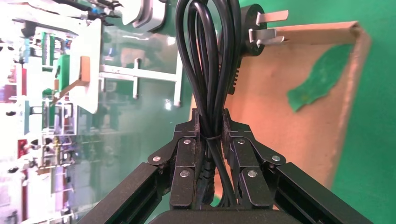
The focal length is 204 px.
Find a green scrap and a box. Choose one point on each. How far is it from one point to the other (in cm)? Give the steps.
Green scrap: at (319, 79), depth ~ 25.0 cm
Box: at (280, 112), depth ~ 29.0 cm
Gap across the image ~ 5.3 cm
Depth gap = 29.0 - 25.0 = 4.0 cm
Total distance = sqrt(gap across the image**2 + depth gap**2) = sqrt(5.3**2 + 4.0**2) = 6.6 cm
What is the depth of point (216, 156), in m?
0.151
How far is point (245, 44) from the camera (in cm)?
21.9
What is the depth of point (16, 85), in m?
3.092
